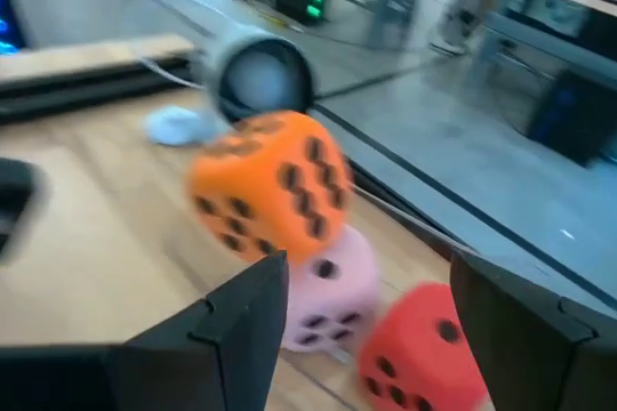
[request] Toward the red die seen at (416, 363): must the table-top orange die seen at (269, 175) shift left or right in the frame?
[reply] Right
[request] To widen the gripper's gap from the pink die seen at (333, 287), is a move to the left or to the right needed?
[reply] Right
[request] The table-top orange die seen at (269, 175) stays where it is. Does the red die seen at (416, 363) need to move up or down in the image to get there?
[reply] Up
